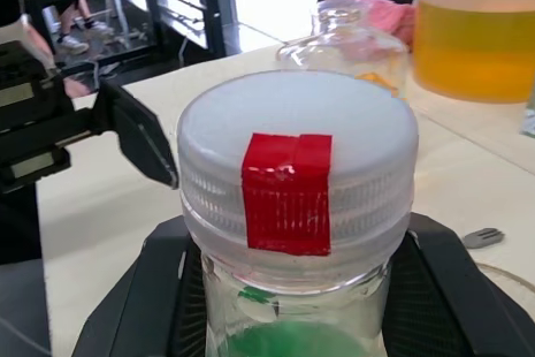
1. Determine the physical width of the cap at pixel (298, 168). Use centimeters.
I'd estimate 3.4cm.
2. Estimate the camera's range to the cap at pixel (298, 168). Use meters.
The camera is 0.058m from the cap at pixel (298, 168).
